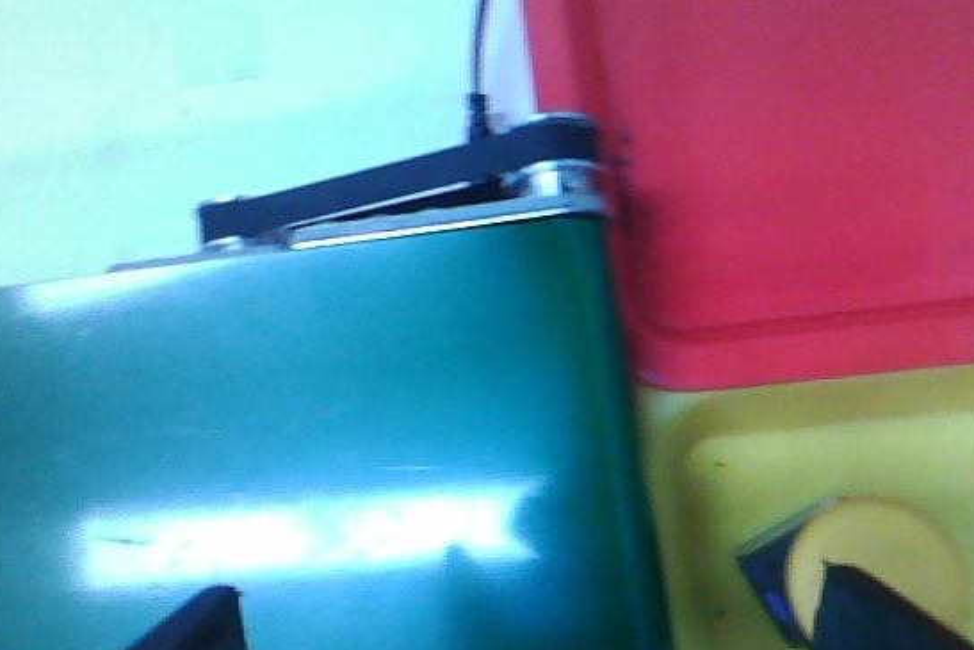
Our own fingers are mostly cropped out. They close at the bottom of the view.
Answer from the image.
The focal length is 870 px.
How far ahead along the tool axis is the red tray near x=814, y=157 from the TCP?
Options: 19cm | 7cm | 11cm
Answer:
19cm
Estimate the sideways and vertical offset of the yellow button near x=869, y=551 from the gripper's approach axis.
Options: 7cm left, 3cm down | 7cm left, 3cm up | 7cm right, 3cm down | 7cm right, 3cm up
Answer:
7cm right, 3cm down
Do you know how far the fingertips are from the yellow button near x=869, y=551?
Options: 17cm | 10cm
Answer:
10cm
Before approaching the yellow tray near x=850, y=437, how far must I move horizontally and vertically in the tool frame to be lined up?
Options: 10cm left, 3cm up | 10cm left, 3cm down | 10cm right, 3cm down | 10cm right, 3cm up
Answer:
10cm right, 3cm down
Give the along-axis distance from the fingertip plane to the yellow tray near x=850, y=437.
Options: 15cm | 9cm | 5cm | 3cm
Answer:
15cm
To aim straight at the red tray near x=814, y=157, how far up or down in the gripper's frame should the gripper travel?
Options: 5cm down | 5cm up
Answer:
5cm up
